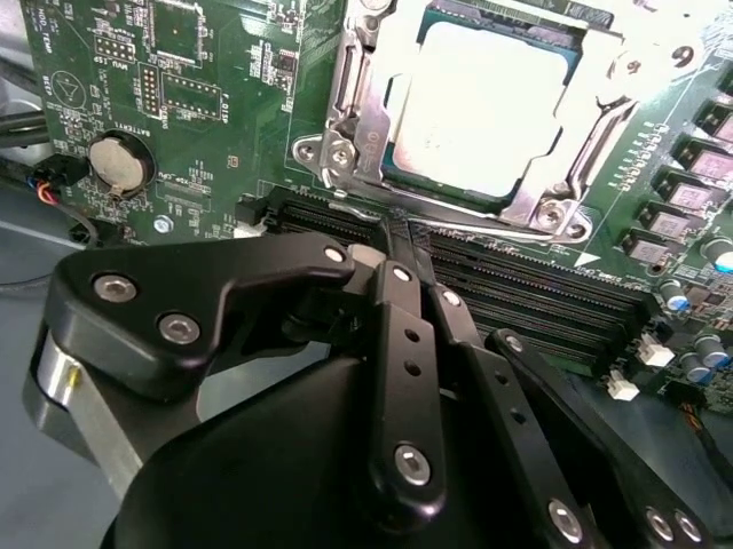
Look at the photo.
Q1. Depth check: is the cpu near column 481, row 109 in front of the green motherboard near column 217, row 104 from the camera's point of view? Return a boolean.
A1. True

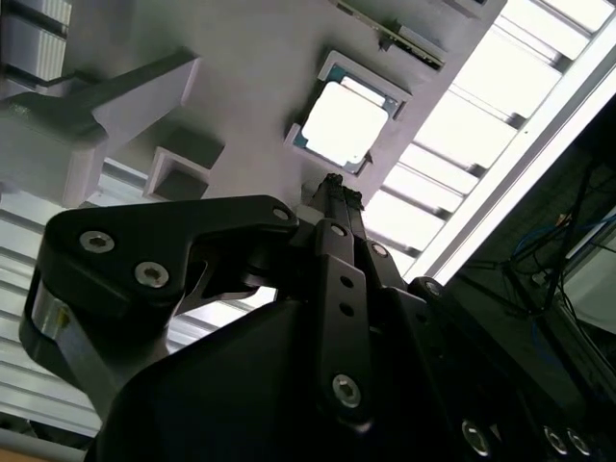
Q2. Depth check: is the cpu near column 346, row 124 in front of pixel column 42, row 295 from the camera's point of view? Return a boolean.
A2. False

